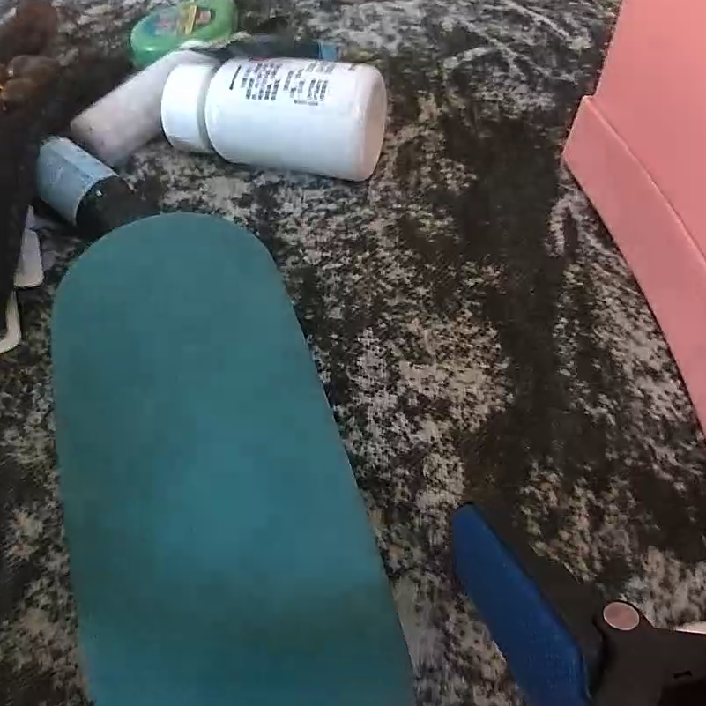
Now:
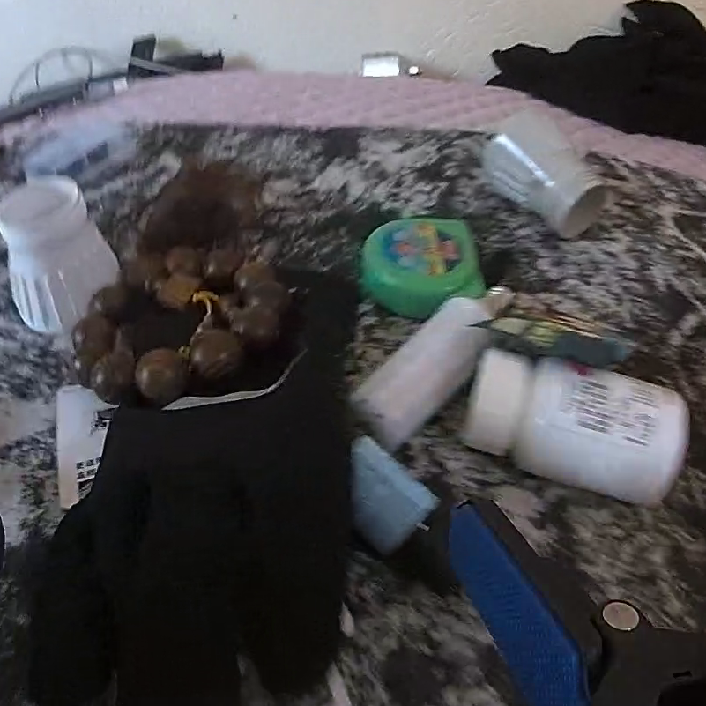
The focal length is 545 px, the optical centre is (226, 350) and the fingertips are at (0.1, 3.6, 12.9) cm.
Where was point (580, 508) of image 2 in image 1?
[291, 188]
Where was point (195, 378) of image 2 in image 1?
out of view
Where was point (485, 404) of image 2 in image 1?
[169, 99]
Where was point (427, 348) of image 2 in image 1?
[141, 78]
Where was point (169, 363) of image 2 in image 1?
out of view
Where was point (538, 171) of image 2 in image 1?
out of view
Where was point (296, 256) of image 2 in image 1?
[91, 54]
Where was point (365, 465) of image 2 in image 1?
[53, 155]
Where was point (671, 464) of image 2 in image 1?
[358, 125]
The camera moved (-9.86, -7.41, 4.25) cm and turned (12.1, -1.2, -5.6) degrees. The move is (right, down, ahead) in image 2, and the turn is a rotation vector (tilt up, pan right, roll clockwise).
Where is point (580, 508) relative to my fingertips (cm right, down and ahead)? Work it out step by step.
In image 1: (291, 188)
Lens distortion: too large to triangulate
Depth by eye ≈ 16.3 cm
Right of the camera ≈ 13.0 cm
Down from the camera ≈ 5.8 cm
From the fingertips = (right, down, depth) - fingertips = (13.0, 5.8, 16.3) - (0.1, 3.6, 12.9) = (12.9, 2.2, 3.4) cm
Between the fingers? no
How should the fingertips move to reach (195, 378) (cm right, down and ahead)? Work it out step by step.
In image 1: out of view, so can't triangulate
Depth by eye ≈ 20.3 cm
Right of the camera = (x - centre x) × depth / focal length = (195 - 226) × 20.3 / 545 = -1.2 cm
Down from the camera = (y - centre y) × depth / focal length = (378 - 350) × 20.3 / 545 = 1.0 cm
From the fingertips = (right, down, depth) - fingertips = (-1.2, 1.0, 20.3) - (0.1, 3.6, 12.9) = (-1.3, -2.6, 7.4) cm
Between the fingers? no
